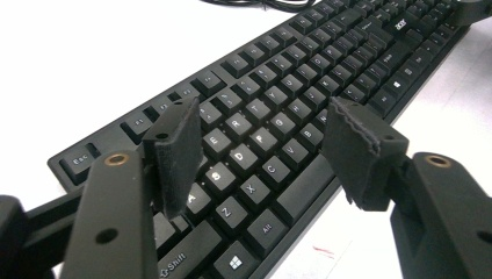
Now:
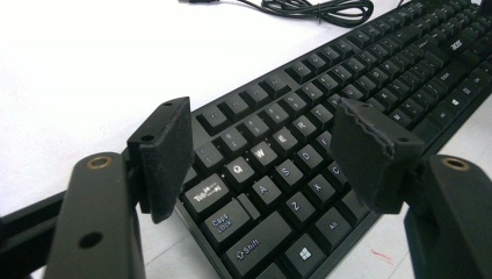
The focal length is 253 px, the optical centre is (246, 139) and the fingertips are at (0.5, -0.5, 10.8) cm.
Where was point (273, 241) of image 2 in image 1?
[200, 253]
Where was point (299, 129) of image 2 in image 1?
[234, 128]
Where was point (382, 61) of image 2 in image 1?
[324, 46]
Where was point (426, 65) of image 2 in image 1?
[369, 48]
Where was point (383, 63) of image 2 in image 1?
[325, 49]
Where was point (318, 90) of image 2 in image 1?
[255, 83]
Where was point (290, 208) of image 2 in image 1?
[220, 215]
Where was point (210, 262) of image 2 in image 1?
out of view
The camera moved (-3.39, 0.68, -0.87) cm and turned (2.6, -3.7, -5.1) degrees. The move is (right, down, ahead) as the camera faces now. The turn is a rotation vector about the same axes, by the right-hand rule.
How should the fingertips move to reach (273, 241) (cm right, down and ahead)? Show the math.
In image 1: (200, 253)
Lens distortion: small
Corrected for the turn = (200, 253) rotated by (-2.6, 3.7, 5.1) degrees = (205, 262)
Parallax in x = 205 − 273 = -68 px
Pixels from centre = 205 − 246 = -41 px
Depth = (focal length × move right − pixels from centre × move ahead) ÷ parallax = (253 × (-3.39) − (-41) × (-0.87)) ÷ (-68) = (-857.67 − 35.67) ÷ (-68) = -893.34 ÷ (-68) = 13.1 cm
Right of the camera = (x − centre x) × depth ÷ focal length = (273 − 246) × 13.1 ÷ 253 = 1.4 cm
Down from the camera = (y − centre y) × depth ÷ focal length = (241 − 139) × 13.1 ÷ 253 = 5.3 cm
Offset = (right, down, depth) − fingertips = (1.4, 5.3, 13.1) − (0.5, -0.5, 10.8) = (0.9, 5.8, 2.3) cm
Would the fingertips close on that exact spot? no
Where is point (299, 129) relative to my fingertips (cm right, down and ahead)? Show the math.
In image 1: (234, 128)
Lens distortion: small
Corrected for the turn = (234, 128) rotated by (-2.6, 3.7, 5.1) degrees = (251, 139)
Parallax in x = 251 − 299 = -48 px
Pixels from centre = 251 − 246 = 5 px
Depth = (focal length × move right − pixels from centre × move ahead) ÷ parallax = (253 × (-3.39) − 5 × (-0.87)) ÷ (-48) = (-857.67 − (-4.35)) ÷ (-48) = -853.32 ÷ (-48) = 17.8 cm
Right of the camera = (x − centre x) × depth ÷ focal length = (299 − 246) × 17.8 ÷ 253 = 3.7 cm
Down from the camera = (y − centre y) × depth ÷ focal length = (129 − 139) × 17.8 ÷ 253 = -0.7 cm
Offset = (right, down, depth) − fingertips = (3.7, -0.7, 17.8) − (0.5, -0.5, 10.8) = (3.2, -0.2, 7.0) cm
Would the fingertips close on that exact spot? no
